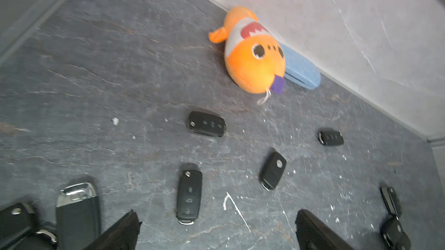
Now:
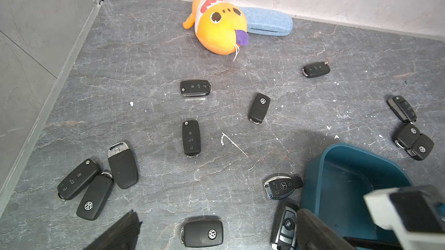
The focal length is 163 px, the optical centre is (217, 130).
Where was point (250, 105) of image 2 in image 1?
[263, 162]
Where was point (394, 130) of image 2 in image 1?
[383, 222]
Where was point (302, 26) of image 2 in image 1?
[324, 84]
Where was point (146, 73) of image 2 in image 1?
[146, 82]
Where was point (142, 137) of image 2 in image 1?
[120, 177]
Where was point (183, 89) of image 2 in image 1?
[193, 123]
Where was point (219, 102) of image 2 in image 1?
[230, 149]
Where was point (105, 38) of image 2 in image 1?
[99, 10]
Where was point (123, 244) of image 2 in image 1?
on the gripper
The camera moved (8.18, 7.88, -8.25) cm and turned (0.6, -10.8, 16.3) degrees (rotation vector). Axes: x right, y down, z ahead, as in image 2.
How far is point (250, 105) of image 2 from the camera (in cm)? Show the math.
In image 1: (263, 162)
Lens distortion: small
Corrected for the turn = (263, 162) rotated by (-0.6, 10.8, -16.3) degrees = (306, 146)
Shift in x = 306 − 250 = 56 px
Pixels from centre = 306 − 217 = 89 px
Depth = (focal length × move right − pixels from centre × move ahead) ÷ shift = (163 × 8.18 − 89 × (-8.25)) ÷ 56 = (1333.34 − (-734.25)) ÷ 56 = 2067.59 ÷ 56 = 36.9 cm
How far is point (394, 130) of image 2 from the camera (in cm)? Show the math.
In image 1: (383, 222)
Lens distortion: small, but non-square pixels can throw off triangulation
Depth ≈ 38.3 cm
